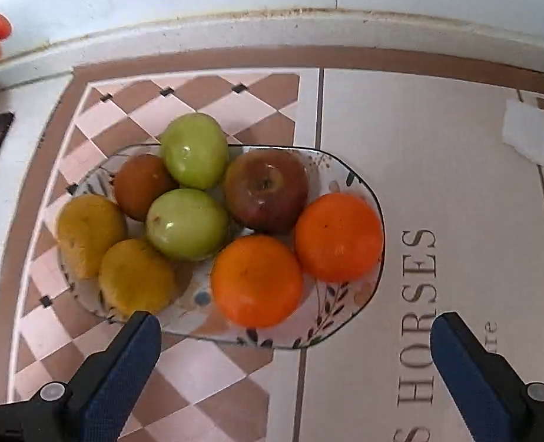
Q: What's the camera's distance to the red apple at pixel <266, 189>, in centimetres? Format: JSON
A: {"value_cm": 24.2}
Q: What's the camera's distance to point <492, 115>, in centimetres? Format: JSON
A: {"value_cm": 31.1}
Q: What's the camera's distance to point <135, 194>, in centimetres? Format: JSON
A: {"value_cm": 26.2}
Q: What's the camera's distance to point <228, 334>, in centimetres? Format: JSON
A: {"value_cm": 24.6}
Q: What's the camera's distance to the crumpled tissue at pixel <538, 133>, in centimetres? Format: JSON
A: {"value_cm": 28.4}
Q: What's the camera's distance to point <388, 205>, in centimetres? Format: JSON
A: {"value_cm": 29.2}
